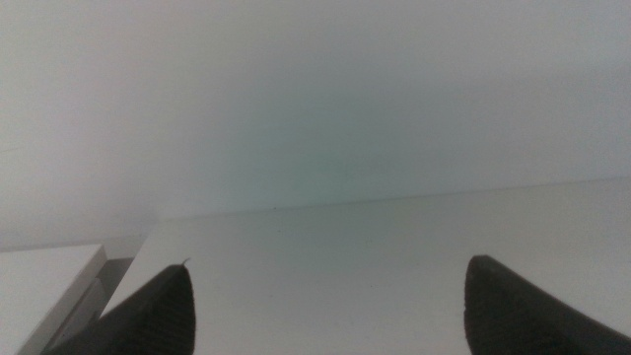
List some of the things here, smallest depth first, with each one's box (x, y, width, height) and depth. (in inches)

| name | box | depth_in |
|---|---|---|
| white cabinet | [105, 180, 526, 175] | 19.2 |
| white cabinet | [0, 245, 106, 110] | 20.2 |

